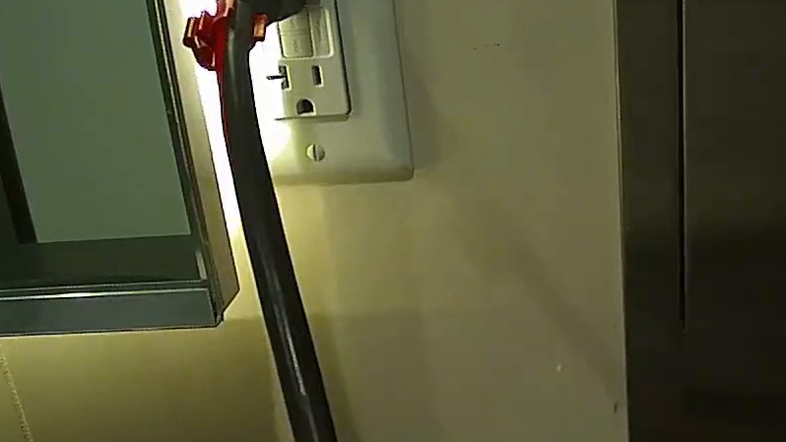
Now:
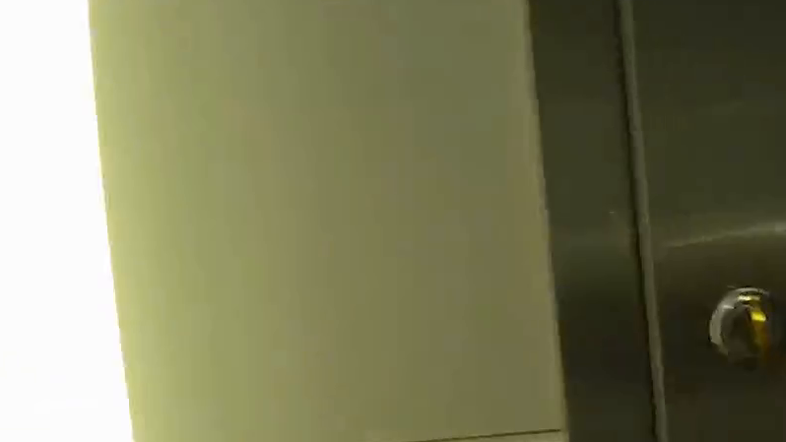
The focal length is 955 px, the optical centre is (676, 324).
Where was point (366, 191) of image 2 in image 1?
out of view
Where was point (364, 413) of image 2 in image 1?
out of view
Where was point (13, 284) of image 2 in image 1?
out of view
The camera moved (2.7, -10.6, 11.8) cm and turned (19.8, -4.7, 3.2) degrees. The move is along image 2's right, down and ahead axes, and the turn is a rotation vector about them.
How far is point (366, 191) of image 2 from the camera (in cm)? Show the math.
Same point in image 1: out of view, so can't triangulate
Estimated depth ≈ 25.1 cm
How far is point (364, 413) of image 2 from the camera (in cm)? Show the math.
Same point in image 1: out of view, so can't triangulate
Estimated depth ≈ 25.7 cm
